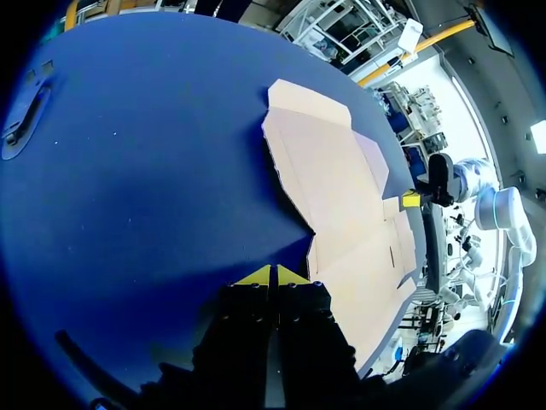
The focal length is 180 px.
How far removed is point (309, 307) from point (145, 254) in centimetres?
9.7

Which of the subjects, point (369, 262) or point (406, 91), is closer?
point (369, 262)

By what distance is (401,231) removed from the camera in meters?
0.289

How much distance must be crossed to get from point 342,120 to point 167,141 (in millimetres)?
266

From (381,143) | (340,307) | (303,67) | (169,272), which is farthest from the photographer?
(381,143)

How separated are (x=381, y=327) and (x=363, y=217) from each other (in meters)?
0.187

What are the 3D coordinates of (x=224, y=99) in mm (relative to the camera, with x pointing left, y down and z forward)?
(48, -97, 150)

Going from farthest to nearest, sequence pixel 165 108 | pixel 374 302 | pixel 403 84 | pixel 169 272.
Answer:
1. pixel 403 84
2. pixel 374 302
3. pixel 165 108
4. pixel 169 272

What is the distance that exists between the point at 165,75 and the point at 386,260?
381 mm

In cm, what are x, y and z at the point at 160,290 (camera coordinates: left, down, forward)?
(6.9, 5.5, 8.4)

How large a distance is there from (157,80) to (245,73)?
0.353 ft

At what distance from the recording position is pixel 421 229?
479 millimetres

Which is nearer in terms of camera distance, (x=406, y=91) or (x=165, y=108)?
(x=165, y=108)

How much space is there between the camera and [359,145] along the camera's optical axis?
284 millimetres

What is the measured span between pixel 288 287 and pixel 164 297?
76mm

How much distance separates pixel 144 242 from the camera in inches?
3.42

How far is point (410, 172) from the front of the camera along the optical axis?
322.4 cm

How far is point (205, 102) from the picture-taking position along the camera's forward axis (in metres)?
0.137

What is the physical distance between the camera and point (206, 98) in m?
0.139

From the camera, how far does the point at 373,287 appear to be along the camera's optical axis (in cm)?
20.3

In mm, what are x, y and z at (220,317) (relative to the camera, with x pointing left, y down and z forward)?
(24, 51, 65)

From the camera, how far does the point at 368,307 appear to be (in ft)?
0.614

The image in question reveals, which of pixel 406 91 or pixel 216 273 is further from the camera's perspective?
pixel 406 91
